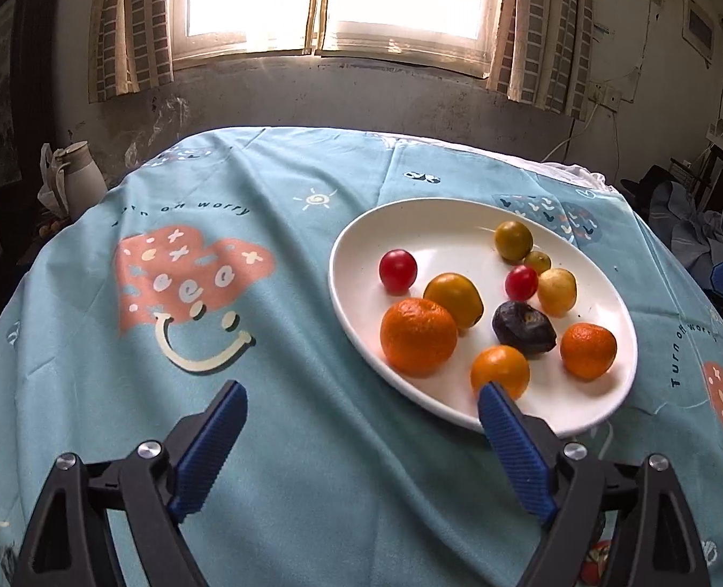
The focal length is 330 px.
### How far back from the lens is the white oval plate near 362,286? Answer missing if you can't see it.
24.3 centimeters.

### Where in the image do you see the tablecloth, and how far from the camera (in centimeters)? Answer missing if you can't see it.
201,383, 17.9 centimeters

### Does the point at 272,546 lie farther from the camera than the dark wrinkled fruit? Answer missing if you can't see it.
No.

